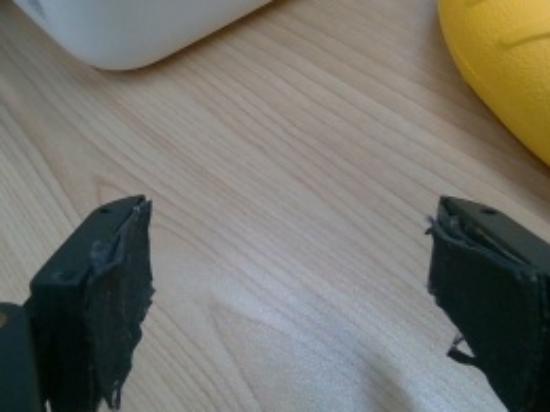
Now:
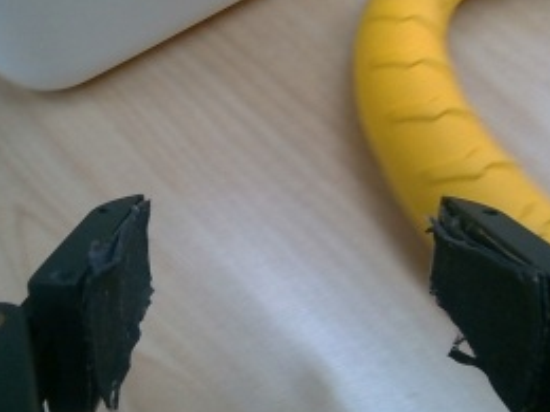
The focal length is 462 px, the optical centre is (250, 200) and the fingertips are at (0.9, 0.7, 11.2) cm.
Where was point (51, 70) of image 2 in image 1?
[126, 50]
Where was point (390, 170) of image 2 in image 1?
[498, 113]
